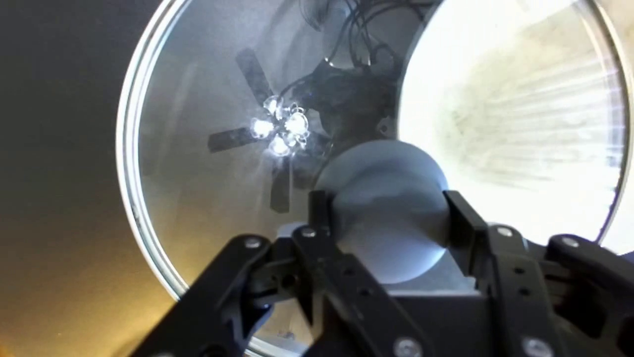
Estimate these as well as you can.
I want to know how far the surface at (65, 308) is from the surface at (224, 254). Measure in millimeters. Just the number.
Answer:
519
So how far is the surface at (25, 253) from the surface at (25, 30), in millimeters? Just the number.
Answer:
277
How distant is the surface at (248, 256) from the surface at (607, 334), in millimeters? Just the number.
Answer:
106
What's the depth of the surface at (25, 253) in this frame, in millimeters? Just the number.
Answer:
460
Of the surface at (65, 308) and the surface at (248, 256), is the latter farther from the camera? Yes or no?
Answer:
no
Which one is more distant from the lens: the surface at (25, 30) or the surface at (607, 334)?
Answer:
surface at (25, 30)
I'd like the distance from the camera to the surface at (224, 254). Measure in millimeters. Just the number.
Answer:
111
